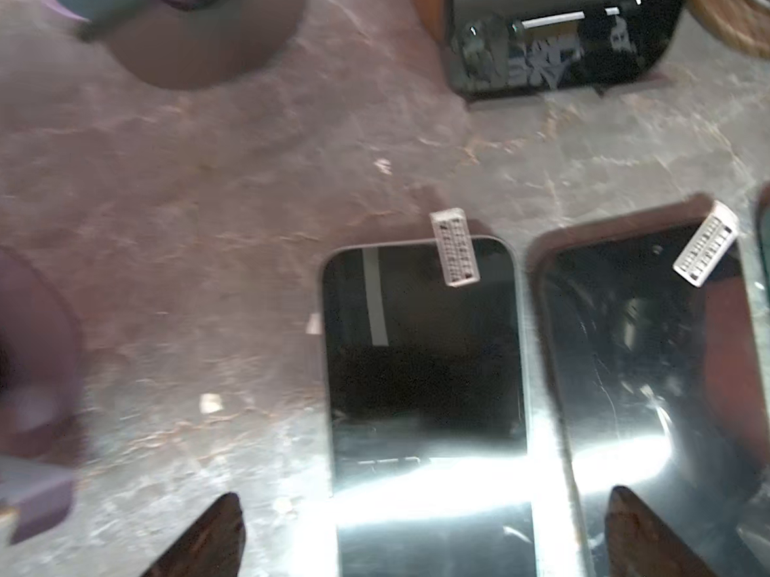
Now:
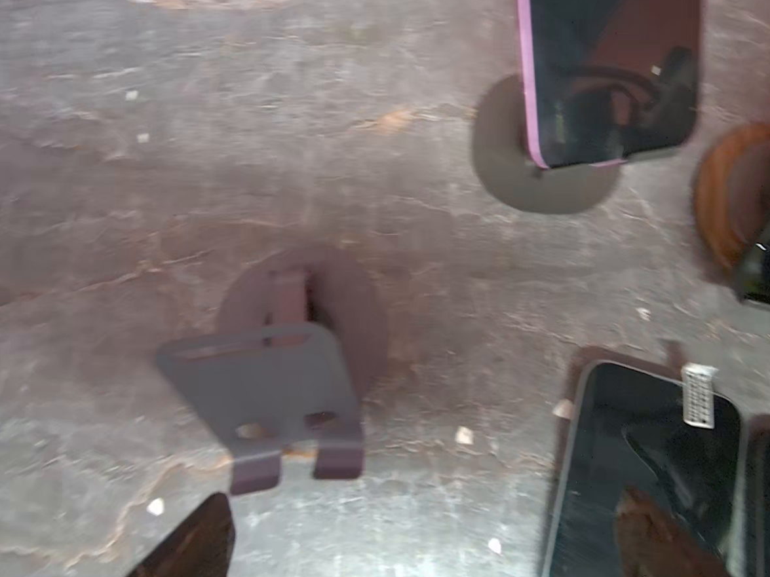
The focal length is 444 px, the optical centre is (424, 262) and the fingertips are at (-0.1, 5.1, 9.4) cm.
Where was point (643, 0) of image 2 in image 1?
out of view
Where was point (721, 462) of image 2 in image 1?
[507, 313]
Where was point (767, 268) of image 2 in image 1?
[490, 49]
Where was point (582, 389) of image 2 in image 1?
[320, 295]
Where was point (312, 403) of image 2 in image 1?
out of view
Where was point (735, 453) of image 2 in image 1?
[514, 296]
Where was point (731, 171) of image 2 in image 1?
out of view
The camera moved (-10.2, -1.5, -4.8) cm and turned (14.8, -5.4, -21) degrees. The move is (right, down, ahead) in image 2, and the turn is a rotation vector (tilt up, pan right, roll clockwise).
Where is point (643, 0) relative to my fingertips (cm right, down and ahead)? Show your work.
Same point in image 1: out of view, so can't triangulate
Depth by eye ≈ 16.5 cm
Right of the camera ≈ 8.2 cm
Down from the camera ≈ -9.1 cm
From the fingertips = (right, down, depth) - fingertips = (8.2, -9.1, 16.5) - (-0.1, 5.1, 9.4) = (8.3, -14.2, 7.1) cm
Between the fingers? no
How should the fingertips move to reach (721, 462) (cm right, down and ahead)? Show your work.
Same point in image 1: (507, 313)
Lens distortion: small
Corrected for the turn = (507, 313) rotated by (-14.8, 5.4, 21) degrees = (510, 474)
Shift in x = 510 - 721 = -211 px
Pixels from centre = 510 - 424 = 86 px
Depth = (focal length × move right - pixels from centre × move ahead) / shift = (444 × (-10.2) - 86 × (-4.8)) / (-211) = (-4528.8 - (-412.8)) / (-211) = -4116 / (-211) = 19.5 cm
Right of the camera ≈ 13.1 cm
Down from the camera ≈ 8.3 cm
From the fingertips = (right, down, depth) - fingertips = (13.1, 8.3, 19.5) - (-0.1, 5.1, 9.4) = (13.2, 3.2, 10.1) cm
Between the fingers? no
